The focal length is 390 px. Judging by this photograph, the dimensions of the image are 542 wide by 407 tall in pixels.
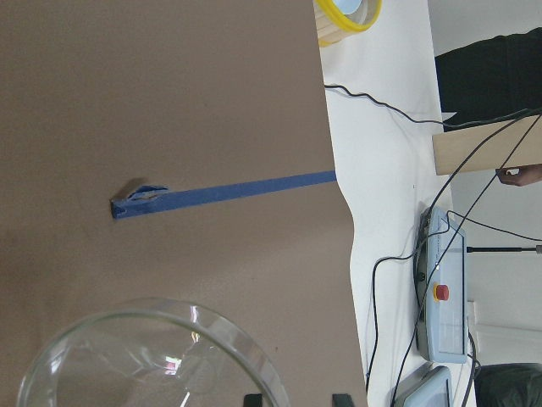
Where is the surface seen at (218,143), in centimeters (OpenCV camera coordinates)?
(-3.6, -4.2, 26.7)

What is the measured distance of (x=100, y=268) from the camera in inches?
7.89

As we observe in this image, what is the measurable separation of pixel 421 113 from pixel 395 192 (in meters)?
0.243

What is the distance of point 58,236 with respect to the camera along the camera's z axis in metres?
0.186

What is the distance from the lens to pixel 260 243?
29.0 centimetres

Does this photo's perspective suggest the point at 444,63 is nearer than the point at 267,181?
No

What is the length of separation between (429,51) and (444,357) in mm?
679

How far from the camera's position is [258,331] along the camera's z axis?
282 millimetres

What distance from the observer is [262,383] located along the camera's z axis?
0.196 metres

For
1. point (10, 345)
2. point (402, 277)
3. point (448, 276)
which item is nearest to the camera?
point (10, 345)

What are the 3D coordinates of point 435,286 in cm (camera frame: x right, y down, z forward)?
(31.2, 15.3, 74.4)

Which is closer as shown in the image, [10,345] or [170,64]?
[10,345]

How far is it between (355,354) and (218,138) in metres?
0.244

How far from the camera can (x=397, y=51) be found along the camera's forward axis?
0.786m

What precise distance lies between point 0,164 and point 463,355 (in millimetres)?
921

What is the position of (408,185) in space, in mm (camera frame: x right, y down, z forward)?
(269, -39, 768)

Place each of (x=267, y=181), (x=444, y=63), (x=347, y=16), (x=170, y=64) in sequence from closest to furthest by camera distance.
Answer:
(x=170, y=64) < (x=267, y=181) < (x=347, y=16) < (x=444, y=63)

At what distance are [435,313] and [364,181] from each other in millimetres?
302

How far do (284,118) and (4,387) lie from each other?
25.0 centimetres

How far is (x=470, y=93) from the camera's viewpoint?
1.173 metres

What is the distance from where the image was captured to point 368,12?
54.9 centimetres

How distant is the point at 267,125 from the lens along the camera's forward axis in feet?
1.006

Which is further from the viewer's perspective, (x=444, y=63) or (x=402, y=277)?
(x=444, y=63)
